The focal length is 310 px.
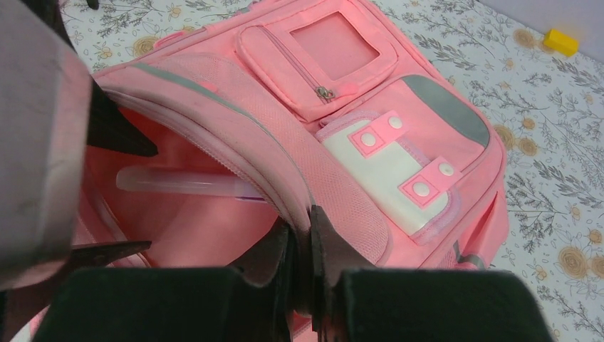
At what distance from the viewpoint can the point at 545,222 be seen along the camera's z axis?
0.402 m

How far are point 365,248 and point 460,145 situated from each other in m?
0.146

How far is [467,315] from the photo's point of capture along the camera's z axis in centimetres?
3.1

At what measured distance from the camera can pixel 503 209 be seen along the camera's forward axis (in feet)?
0.974

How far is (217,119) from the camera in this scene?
0.422 feet

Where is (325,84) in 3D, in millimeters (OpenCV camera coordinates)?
(19, -83, 283)

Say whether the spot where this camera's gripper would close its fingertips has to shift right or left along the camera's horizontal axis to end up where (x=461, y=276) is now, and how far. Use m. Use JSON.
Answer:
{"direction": "right", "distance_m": 0.018}

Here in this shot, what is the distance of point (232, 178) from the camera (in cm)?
21.5

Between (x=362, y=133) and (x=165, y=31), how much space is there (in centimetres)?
31.9

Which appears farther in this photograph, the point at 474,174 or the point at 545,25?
the point at 545,25

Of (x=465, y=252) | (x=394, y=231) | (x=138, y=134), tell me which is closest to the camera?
(x=138, y=134)

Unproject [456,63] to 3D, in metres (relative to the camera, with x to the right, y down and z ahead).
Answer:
(0.230, -0.169, 0.465)

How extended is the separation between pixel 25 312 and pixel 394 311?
0.392 feet

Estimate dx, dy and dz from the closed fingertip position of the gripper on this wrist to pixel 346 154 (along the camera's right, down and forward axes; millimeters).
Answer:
(34, -35, 100)

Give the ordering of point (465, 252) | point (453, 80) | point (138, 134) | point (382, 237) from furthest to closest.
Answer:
1. point (453, 80)
2. point (465, 252)
3. point (382, 237)
4. point (138, 134)

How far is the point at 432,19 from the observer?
48.8cm

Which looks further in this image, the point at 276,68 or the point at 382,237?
the point at 276,68

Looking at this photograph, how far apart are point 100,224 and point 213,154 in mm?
123

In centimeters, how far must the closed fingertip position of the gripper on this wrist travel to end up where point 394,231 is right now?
11.2

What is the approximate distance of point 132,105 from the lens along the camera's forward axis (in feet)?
0.459

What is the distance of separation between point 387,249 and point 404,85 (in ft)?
0.551

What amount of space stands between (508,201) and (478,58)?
22.9 centimetres

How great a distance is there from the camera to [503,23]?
508 mm

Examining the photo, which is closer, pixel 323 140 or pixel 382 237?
pixel 382 237

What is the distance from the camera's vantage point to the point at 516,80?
47.3 cm

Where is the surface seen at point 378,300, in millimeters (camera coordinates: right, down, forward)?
(8, 13, 32)

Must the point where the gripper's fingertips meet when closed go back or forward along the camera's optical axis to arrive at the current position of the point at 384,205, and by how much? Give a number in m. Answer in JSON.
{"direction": "forward", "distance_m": 0.089}
